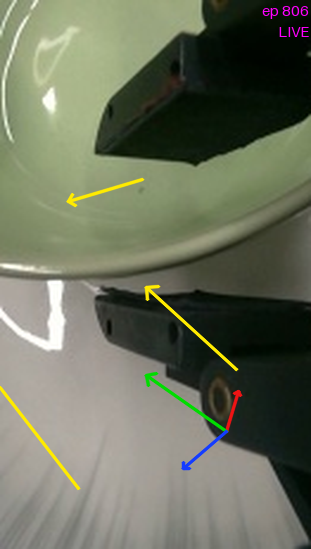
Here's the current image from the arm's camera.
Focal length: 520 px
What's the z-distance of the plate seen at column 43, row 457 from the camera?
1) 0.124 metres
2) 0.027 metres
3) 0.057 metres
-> 1
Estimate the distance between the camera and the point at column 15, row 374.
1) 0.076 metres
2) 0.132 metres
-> 2
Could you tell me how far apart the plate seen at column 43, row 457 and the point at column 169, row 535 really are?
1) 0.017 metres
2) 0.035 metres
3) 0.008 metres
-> 2
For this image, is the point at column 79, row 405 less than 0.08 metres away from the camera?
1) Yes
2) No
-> 2
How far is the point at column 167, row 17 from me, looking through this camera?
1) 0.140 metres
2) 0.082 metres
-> 1
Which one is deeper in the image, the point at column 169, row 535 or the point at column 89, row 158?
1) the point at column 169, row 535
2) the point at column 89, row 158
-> 2
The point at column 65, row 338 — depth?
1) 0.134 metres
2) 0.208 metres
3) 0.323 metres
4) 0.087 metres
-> 1
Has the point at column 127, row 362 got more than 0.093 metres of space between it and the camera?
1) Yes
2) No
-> 1
